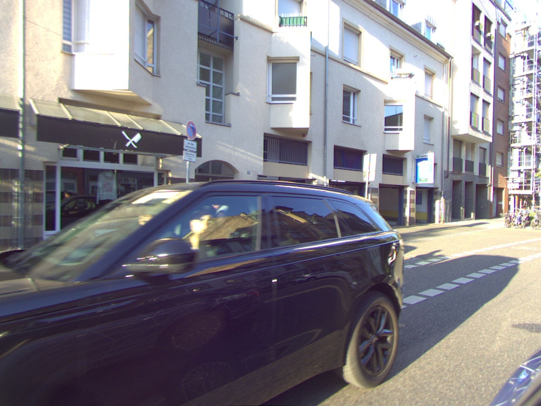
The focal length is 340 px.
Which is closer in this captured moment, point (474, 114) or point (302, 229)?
point (302, 229)

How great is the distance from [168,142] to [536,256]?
34.1 ft

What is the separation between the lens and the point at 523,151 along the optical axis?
3104cm

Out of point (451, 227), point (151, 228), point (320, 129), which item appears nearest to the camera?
point (151, 228)

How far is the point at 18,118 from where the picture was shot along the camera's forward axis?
677 centimetres

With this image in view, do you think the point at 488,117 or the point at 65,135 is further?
the point at 488,117

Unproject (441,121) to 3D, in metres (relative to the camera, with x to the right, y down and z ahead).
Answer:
(10.94, -4.99, 21.75)

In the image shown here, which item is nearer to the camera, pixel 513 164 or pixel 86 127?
pixel 86 127

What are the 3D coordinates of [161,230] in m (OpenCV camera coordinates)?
(-0.90, 0.22, 2.75)

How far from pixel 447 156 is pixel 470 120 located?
8.55 ft

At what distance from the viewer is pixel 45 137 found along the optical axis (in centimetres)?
665

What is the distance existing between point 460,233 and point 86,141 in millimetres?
15717

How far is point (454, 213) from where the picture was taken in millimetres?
23296

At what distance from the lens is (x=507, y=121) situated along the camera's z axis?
1208 inches

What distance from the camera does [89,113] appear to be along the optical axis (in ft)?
26.1

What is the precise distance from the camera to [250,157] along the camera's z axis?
11739 mm

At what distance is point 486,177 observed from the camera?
2748 centimetres

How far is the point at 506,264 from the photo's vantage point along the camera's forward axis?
8.29 meters

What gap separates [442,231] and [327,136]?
24.0ft

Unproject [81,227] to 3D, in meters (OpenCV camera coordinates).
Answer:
(-1.60, 0.20, 2.80)

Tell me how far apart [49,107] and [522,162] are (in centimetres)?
3991

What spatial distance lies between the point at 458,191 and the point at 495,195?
625cm

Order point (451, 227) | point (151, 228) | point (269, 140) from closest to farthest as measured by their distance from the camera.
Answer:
point (151, 228) → point (269, 140) → point (451, 227)
